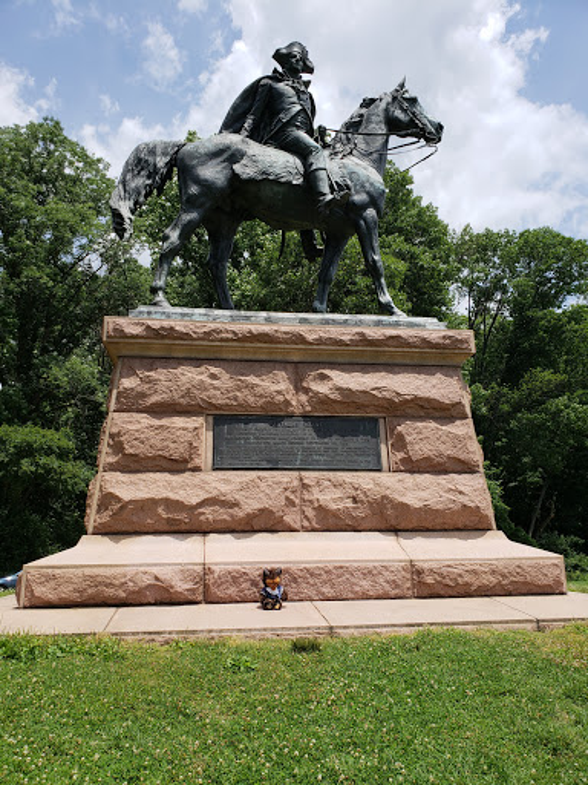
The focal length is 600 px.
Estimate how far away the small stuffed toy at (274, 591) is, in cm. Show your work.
Opposite edges: (272, 567), (272, 609)
True span: about 35.3 cm
Apparent span = 609 - 567 = 42 px
Distance from the camera = focal length * true span / apparent span = 600 * 35.3 / 42 = 504.3 cm
